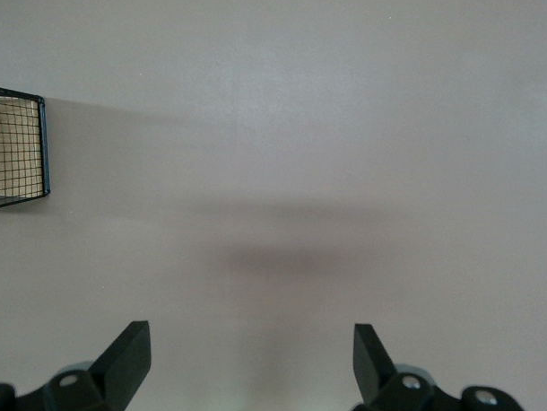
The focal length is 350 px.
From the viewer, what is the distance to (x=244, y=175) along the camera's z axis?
1.846 ft

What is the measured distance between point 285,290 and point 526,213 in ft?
1.40

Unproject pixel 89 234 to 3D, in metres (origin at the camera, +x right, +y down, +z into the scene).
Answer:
(-0.309, 0.049, 0.583)

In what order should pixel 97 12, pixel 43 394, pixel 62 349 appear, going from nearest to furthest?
pixel 43 394
pixel 97 12
pixel 62 349

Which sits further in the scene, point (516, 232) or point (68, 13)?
point (516, 232)

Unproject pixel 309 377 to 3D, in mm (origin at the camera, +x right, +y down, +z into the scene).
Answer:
(66, 313, 627)

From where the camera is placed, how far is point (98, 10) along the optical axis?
20.51 inches

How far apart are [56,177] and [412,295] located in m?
0.63

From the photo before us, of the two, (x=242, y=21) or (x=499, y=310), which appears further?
(x=499, y=310)

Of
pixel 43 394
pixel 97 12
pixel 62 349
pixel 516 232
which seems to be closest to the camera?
pixel 43 394

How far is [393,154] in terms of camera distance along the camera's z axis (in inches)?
21.83

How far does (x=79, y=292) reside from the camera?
0.60m

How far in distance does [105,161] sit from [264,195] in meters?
0.26

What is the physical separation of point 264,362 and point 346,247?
0.842ft

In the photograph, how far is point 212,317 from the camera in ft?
1.99

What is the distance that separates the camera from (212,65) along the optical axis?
0.53 metres

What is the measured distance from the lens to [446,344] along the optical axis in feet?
2.01

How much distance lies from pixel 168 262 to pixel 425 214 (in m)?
0.44

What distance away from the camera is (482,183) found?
561mm

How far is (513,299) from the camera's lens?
59.6 centimetres

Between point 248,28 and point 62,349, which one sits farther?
point 62,349

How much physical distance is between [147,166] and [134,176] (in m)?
0.03

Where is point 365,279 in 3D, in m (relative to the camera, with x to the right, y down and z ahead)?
(0.157, 0.127, 0.592)
